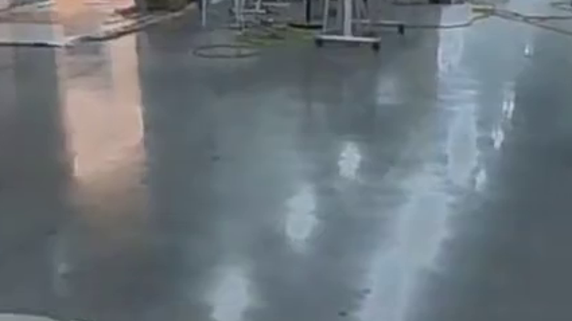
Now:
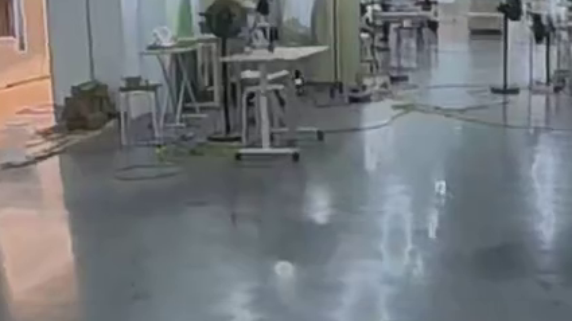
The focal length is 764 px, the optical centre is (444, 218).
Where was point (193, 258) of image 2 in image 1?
[267, 132]
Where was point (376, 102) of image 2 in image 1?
[455, 5]
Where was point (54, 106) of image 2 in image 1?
out of view
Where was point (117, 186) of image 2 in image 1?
[195, 63]
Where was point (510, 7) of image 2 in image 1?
out of view
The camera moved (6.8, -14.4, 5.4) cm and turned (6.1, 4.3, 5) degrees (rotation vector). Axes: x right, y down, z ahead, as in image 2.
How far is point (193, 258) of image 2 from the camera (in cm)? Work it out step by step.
In image 1: (267, 132)
Lens distortion: too large to triangulate
Estimated depth ~ 345.7 cm
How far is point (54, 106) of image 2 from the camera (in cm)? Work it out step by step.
In image 1: out of view, so can't triangulate
Estimated depth ~ 638.0 cm
